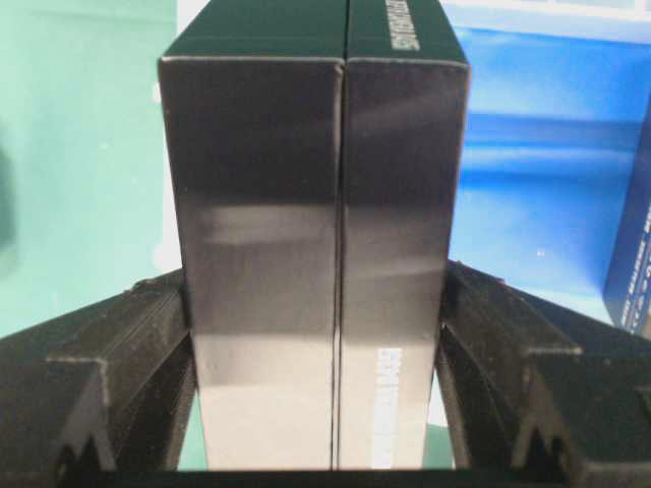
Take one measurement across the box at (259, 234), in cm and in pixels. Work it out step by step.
Real size ≈ 2.9 cm
Endpoints: (179, 234), (337, 234)
Size in pixels = 337 - 179 = 158 px
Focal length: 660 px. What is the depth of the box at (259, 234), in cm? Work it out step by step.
Depth = focal length * real size / size in pixels = 660 * 2.9 / 158 = 12.1 cm
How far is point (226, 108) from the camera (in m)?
0.106
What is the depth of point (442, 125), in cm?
10.8
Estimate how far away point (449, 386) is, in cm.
13.4
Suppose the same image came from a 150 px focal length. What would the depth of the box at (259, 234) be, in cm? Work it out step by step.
Depth = focal length * real size / size in pixels = 150 * 2.9 / 158 = 2.8 cm
